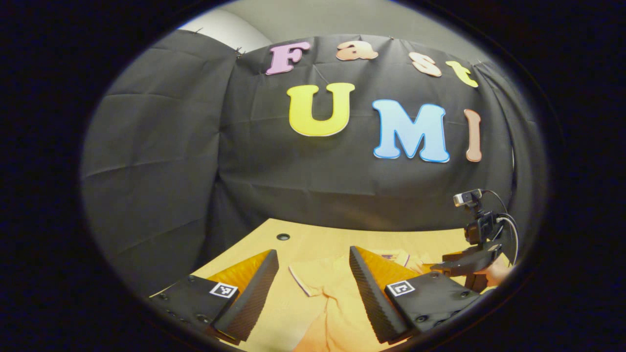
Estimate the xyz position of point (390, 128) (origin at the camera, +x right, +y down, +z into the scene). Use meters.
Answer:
(0.343, -0.261, 0.598)

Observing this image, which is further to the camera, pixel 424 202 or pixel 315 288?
pixel 424 202

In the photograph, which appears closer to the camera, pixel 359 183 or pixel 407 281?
pixel 407 281

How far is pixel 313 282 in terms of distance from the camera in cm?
35.6

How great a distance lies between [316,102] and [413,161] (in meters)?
0.569

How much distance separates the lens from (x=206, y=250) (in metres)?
0.766

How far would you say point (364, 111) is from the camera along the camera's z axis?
0.636m

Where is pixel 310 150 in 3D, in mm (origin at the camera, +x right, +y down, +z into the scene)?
(-8, -161, 732)

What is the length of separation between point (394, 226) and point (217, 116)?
4.215 feet

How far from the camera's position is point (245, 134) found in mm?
831

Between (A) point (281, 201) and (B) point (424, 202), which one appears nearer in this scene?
(B) point (424, 202)

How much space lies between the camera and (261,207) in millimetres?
839

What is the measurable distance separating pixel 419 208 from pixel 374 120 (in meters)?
0.501

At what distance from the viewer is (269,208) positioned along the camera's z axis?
824 millimetres

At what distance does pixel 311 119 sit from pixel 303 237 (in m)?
0.628

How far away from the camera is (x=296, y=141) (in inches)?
29.49

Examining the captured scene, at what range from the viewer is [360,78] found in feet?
2.020

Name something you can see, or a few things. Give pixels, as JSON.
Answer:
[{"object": "small webcam", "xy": [468, 197]}]
